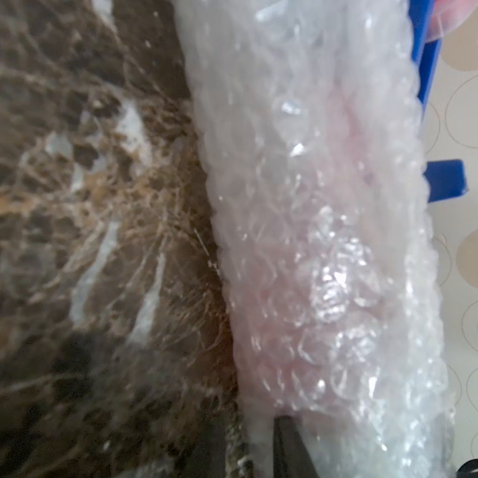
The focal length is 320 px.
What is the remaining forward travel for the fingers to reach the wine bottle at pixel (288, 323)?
8 millimetres

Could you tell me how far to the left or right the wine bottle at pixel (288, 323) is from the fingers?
right by 11 millimetres

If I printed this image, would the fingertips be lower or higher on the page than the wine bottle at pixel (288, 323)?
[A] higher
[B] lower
[B]

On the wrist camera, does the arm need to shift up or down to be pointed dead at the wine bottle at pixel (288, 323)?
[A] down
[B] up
[B]

